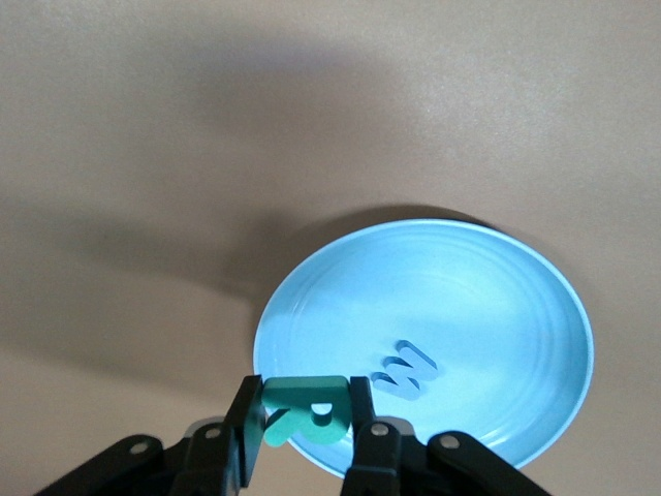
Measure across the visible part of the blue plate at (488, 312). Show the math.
Physical size ≈ 18.0 cm
Opposite edges: (295, 269), (587, 388)
Apparent size = √((587 − 295)² + (388 − 269)²) = 315 px
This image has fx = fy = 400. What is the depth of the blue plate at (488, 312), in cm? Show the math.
Distance = focal length × physical size / apparent size = 400 × 18.0 / 315 = 22.9 cm
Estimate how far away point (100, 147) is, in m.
0.23
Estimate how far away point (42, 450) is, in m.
0.32
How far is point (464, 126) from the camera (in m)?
0.21
